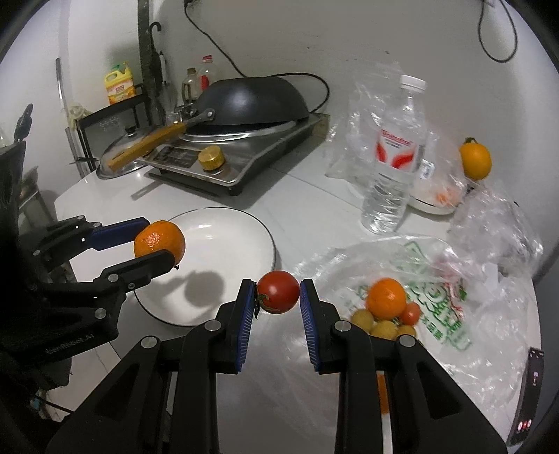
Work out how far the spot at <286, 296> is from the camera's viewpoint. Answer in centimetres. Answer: Close to 11.4 centimetres.
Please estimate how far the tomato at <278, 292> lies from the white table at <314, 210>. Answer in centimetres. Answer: Around 24.7 centimetres.
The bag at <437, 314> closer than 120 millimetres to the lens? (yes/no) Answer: no
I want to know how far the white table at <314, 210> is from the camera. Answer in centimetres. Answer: Its depth is about 34.5 centimetres.
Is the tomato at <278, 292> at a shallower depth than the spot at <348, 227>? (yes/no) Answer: yes
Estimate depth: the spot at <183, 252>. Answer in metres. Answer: Approximately 0.156 metres.
